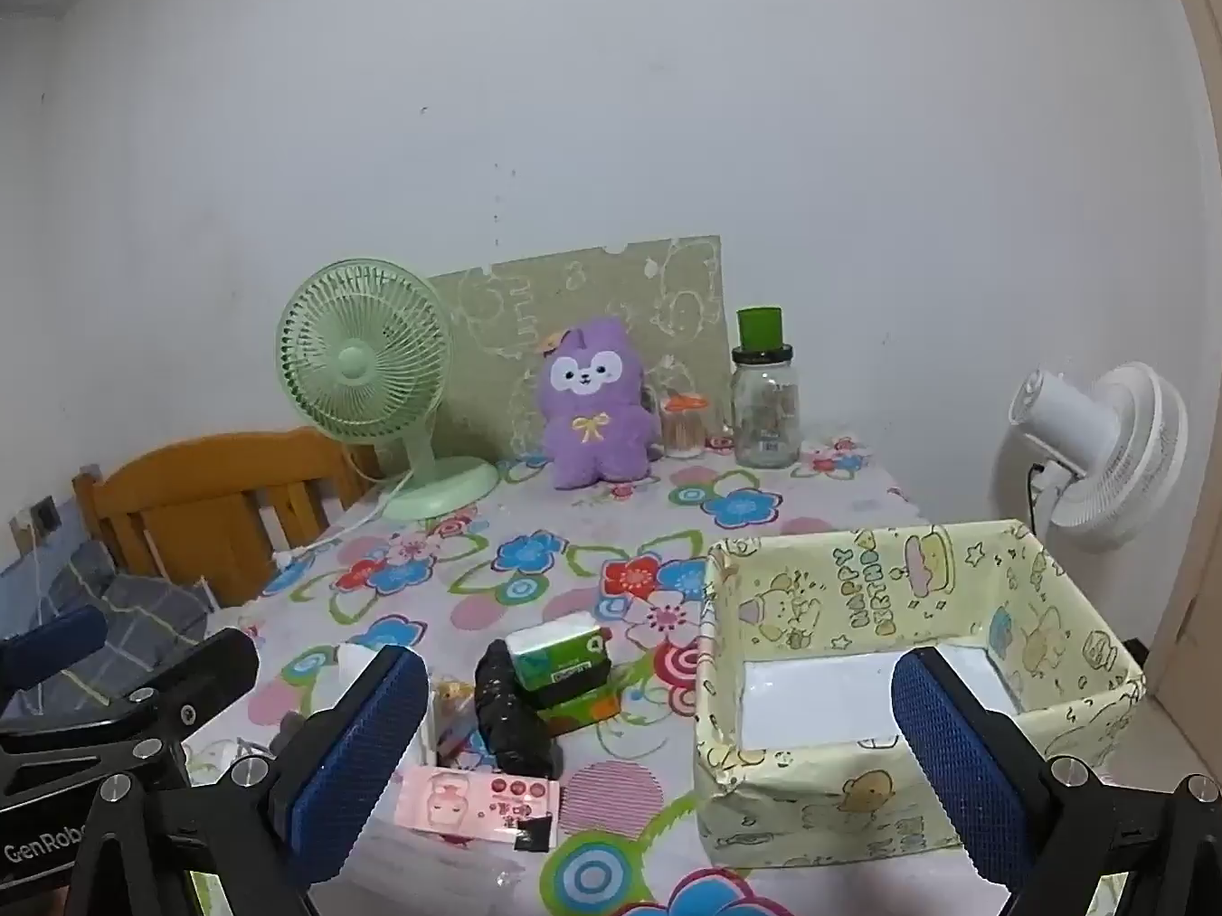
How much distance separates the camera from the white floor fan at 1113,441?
~575 mm
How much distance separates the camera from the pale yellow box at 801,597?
~316 mm
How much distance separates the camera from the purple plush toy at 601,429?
~657 mm
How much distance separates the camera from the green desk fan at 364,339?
~523 mm
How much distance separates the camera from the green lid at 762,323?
~605 mm
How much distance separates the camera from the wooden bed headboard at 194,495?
~799 mm
